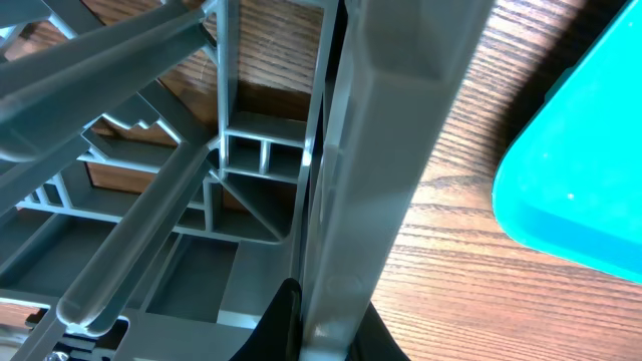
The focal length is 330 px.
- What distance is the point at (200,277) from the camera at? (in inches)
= 6.2
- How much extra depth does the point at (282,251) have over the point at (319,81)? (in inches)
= 1.6
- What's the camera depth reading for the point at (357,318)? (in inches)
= 2.4
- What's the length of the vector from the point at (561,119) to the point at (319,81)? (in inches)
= 4.1
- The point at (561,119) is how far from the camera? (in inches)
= 5.4
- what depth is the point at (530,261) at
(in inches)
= 7.6
